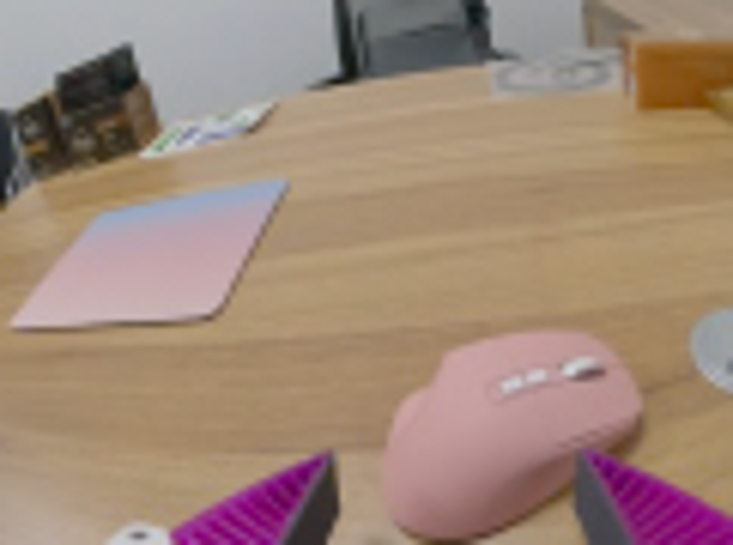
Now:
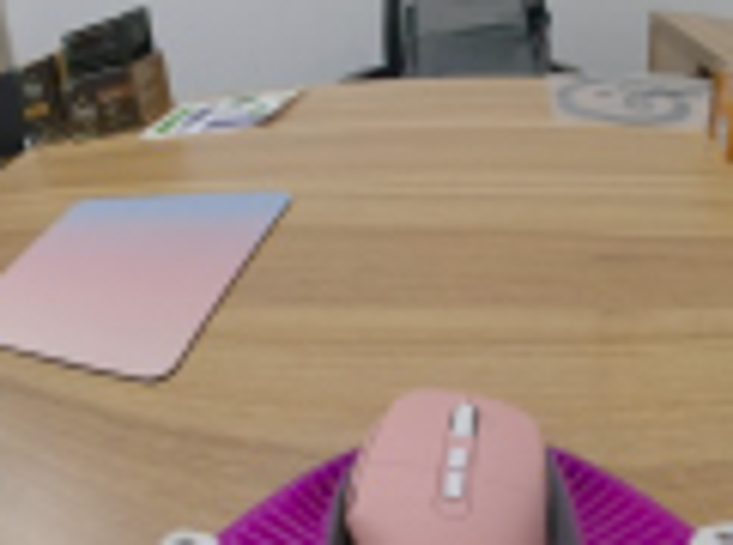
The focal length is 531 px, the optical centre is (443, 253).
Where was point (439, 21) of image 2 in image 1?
[387, 26]
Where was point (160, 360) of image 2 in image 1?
[208, 304]
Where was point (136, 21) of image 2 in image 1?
[123, 56]
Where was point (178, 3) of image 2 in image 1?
[138, 37]
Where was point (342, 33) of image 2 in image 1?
[296, 50]
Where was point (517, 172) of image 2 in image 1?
[466, 140]
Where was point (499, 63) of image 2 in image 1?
[445, 57]
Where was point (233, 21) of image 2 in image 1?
[192, 49]
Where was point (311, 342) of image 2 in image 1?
[325, 272]
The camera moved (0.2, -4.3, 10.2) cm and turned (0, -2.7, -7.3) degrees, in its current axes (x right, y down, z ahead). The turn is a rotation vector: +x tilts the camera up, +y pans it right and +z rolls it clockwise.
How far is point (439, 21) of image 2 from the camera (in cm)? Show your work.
In image 1: (387, 26)
Lens distortion: too large to triangulate
Depth ≈ 118.3 cm
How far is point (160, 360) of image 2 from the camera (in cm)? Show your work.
In image 1: (208, 304)
Lens distortion: too large to triangulate
Depth ≈ 25.9 cm
